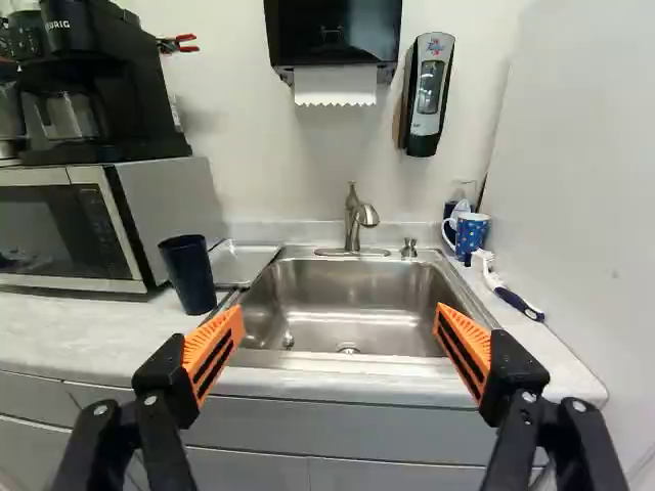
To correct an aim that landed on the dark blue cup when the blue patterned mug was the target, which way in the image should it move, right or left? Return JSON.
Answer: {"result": "right"}
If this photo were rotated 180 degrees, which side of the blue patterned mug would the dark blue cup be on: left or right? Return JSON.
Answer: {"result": "right"}
